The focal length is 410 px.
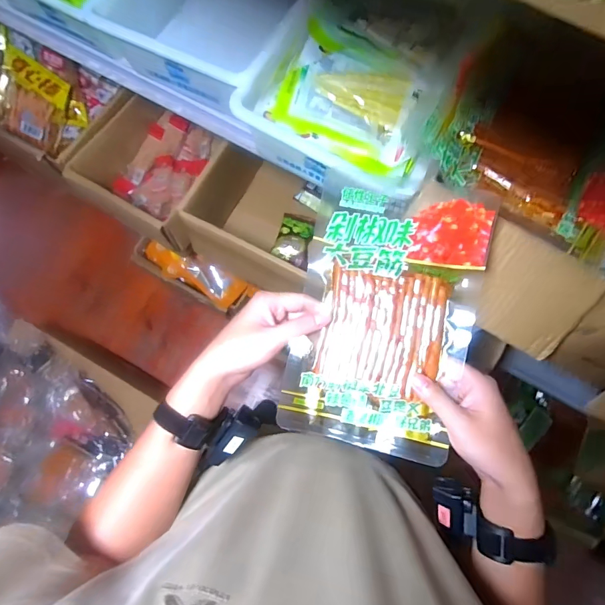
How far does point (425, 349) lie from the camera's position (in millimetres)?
417

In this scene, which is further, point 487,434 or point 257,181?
point 257,181

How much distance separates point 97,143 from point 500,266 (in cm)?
89.8

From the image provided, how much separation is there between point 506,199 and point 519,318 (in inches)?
5.62

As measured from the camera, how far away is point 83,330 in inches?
61.32

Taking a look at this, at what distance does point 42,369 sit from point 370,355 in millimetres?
1112

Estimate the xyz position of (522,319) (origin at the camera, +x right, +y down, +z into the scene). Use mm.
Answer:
(263, 20, 490)

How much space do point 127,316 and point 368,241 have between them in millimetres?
1357

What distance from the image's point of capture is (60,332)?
5.153 ft

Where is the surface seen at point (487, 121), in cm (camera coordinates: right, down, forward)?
(21.7, -21.3, 48.4)

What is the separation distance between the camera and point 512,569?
1.290ft

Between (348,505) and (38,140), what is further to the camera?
(38,140)

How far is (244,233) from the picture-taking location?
46.32 inches

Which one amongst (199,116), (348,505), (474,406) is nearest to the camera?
(348,505)

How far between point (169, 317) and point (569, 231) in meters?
1.398

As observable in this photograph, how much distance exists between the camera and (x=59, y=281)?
5.235 ft

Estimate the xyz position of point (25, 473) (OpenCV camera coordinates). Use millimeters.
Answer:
(-736, 454, 1092)

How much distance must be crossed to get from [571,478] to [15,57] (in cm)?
163.8

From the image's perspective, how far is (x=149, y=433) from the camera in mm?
416

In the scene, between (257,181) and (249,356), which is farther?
(257,181)

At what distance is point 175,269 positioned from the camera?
1163 mm

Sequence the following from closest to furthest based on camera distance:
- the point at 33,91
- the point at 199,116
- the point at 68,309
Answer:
the point at 199,116 < the point at 33,91 < the point at 68,309

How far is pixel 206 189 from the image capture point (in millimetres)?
829
